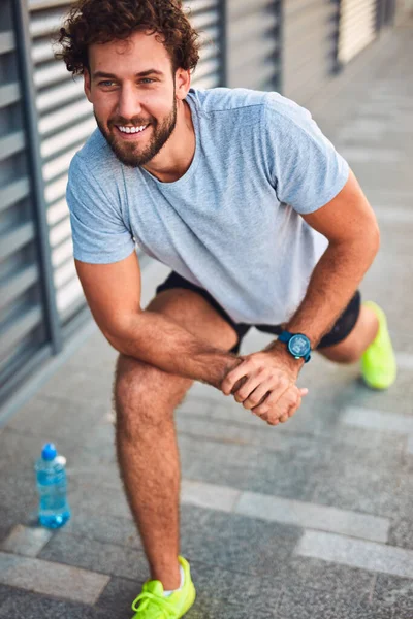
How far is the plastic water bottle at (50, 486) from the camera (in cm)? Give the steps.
Edges: (49, 442), (55, 529)
True size ≈ 31.8 cm
Size in pixels = √((55 - 49)² + (529 - 442)²) = 87 px
Focal length ≈ 820 px
Distance from the camera = focal length · true size / size in pixels = 820 · 31.8 / 87 = 299.7 cm
